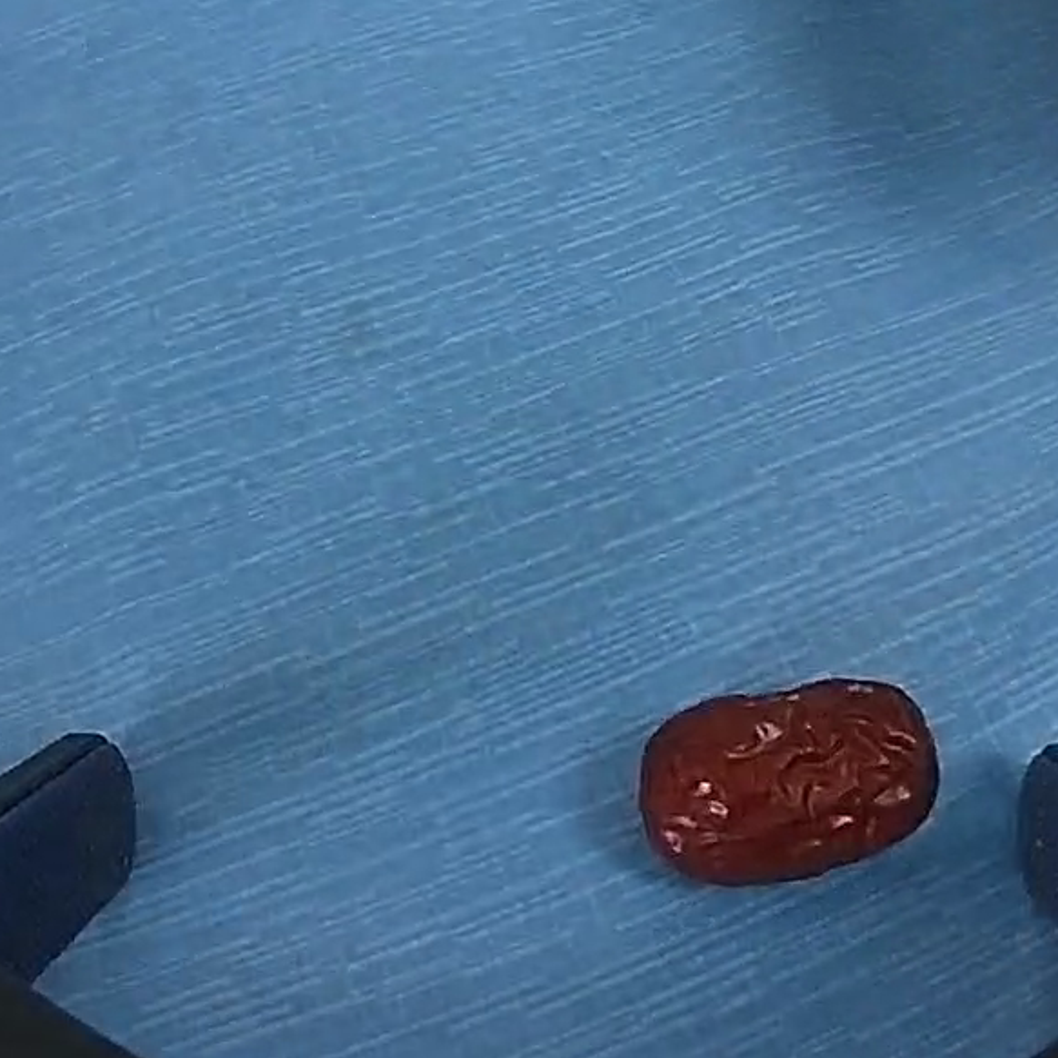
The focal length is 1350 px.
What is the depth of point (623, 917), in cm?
13.4
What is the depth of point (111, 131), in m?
0.188
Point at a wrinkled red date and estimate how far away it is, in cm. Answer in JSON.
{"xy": [783, 784], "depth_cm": 13.1}
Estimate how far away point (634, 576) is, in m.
0.155
